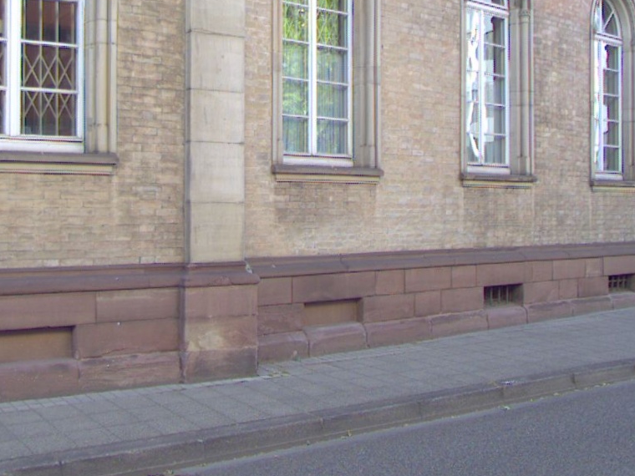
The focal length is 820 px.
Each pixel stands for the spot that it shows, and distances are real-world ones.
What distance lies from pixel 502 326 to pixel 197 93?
485 cm

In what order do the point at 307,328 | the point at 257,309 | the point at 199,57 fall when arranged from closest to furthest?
the point at 199,57 < the point at 257,309 < the point at 307,328

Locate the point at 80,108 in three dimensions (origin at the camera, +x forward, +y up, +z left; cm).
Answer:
(649, 101, 193)

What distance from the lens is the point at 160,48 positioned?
6.67 metres

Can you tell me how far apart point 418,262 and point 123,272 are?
3910mm

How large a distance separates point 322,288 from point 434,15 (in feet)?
11.4

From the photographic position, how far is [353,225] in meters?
8.76

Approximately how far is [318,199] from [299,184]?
0.30m

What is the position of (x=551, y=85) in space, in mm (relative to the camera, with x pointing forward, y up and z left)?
(11488, 1972, -3067)

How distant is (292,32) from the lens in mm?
8597

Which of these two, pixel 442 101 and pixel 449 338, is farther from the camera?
pixel 442 101

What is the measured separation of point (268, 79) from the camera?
25.6 feet

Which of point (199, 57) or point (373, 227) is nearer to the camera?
point (199, 57)

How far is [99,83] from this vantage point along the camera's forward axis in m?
6.38

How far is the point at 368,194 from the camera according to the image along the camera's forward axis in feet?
29.2

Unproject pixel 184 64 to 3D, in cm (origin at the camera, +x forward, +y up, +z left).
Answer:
(675, 140, 112)

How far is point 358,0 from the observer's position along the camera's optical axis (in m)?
8.79

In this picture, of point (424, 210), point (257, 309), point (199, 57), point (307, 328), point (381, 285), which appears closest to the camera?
point (199, 57)

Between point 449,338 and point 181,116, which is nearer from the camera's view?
point 181,116

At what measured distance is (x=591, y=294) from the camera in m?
12.1

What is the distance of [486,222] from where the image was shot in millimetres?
10502

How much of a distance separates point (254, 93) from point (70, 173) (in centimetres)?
214

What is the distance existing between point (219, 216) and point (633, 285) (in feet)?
26.8
